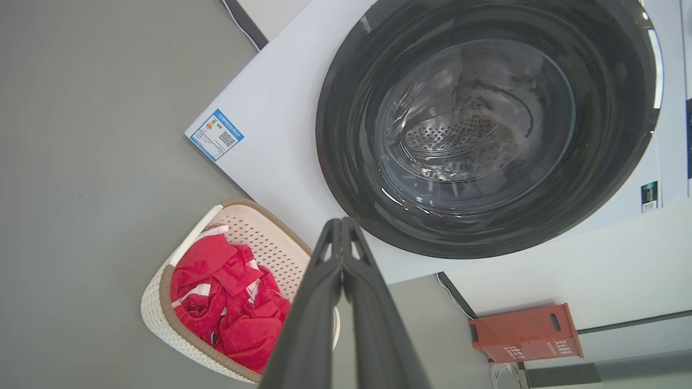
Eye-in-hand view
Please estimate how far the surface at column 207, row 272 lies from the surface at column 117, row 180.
232 mm.
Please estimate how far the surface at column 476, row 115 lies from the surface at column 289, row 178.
391 mm.
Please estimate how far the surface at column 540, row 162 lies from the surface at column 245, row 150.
567 mm.
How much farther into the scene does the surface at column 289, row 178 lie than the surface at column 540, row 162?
135 mm.
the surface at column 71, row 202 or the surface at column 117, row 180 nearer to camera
The surface at column 71, row 202.
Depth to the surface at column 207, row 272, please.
464 mm.
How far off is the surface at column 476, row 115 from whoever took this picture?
463 mm.
